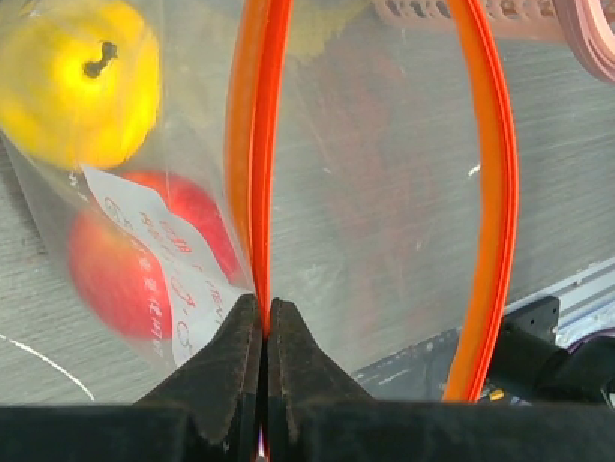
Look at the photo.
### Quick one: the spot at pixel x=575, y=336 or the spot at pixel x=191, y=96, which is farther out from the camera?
I think the spot at pixel x=575, y=336.

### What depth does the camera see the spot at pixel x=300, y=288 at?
43.8 cm, roughly.

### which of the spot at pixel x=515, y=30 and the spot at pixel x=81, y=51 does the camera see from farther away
The spot at pixel x=515, y=30 is further.

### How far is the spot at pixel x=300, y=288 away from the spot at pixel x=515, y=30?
Approximately 22.3 cm.

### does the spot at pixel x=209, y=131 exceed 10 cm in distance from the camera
yep

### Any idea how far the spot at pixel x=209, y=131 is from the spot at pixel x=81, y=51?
My estimate is 12.6 cm.

